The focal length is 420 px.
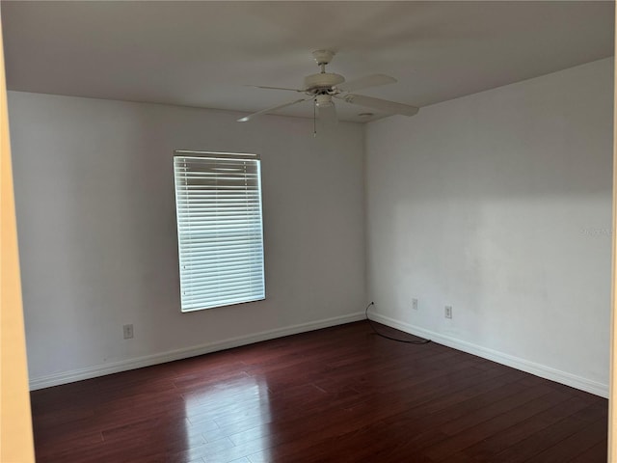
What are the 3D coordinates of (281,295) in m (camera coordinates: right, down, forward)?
(-0.28, 0.68, 4.43)

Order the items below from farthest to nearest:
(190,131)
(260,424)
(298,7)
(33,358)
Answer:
(190,131), (33,358), (260,424), (298,7)

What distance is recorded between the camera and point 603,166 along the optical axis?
9.38ft

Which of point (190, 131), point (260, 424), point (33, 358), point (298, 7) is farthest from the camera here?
point (190, 131)

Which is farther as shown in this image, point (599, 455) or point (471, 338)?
point (471, 338)

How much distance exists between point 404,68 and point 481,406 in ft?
7.84

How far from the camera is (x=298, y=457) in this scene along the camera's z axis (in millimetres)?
2342

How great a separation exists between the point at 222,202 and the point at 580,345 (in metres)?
3.20

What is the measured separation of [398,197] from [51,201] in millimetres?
3236

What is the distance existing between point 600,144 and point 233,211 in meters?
3.04

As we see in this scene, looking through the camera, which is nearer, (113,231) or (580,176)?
(580,176)

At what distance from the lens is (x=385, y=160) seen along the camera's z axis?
4.64 m

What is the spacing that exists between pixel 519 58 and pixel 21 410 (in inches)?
124

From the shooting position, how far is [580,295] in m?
3.04

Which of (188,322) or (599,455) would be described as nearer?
(599,455)

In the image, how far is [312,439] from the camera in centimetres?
252

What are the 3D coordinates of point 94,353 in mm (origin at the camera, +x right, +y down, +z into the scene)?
(-1792, 1024, 3514)

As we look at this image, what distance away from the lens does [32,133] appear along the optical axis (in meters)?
3.22

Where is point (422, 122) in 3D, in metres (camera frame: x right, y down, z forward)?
(1.13, -1.09, 4.15)

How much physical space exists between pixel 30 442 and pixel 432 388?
2894 millimetres

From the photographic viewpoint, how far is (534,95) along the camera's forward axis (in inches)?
127

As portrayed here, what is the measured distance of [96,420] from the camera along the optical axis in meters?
2.82

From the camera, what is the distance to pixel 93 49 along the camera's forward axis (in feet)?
7.86
